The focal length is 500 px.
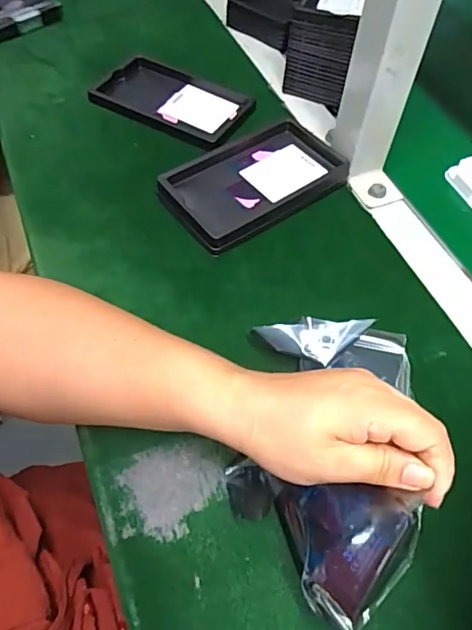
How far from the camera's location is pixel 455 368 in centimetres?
38.1

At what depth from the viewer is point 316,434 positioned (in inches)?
9.68

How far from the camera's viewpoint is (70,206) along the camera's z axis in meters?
0.456

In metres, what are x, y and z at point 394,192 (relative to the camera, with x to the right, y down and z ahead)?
(0.153, -0.118, 0.483)

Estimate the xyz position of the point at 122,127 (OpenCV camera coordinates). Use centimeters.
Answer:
(-11.9, -19.7, 52.4)

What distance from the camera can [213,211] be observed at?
0.442 m

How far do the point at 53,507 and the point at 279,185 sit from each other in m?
0.364

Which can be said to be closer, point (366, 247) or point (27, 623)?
point (27, 623)

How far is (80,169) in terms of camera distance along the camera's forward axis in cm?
48.5

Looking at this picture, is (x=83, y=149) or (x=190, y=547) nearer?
(x=190, y=547)

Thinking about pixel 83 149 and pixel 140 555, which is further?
pixel 83 149

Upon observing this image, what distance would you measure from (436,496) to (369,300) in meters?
0.188

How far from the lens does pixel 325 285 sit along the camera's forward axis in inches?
16.40

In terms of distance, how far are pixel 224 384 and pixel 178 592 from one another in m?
0.126

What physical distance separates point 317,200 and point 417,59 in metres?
0.138

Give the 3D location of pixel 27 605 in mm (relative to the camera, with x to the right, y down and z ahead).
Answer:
(-106, 148, 256)

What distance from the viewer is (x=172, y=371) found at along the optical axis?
0.285 m

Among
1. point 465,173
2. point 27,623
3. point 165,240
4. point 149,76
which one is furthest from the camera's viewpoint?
point 149,76

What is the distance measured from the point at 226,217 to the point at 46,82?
28.8 centimetres

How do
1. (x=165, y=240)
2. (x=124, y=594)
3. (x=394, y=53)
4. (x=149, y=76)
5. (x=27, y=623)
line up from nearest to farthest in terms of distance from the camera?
1. (x=27, y=623)
2. (x=124, y=594)
3. (x=394, y=53)
4. (x=165, y=240)
5. (x=149, y=76)

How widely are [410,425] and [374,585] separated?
0.083 meters

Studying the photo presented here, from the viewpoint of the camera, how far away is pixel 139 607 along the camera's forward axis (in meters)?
0.284

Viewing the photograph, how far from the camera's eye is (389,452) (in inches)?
10.05
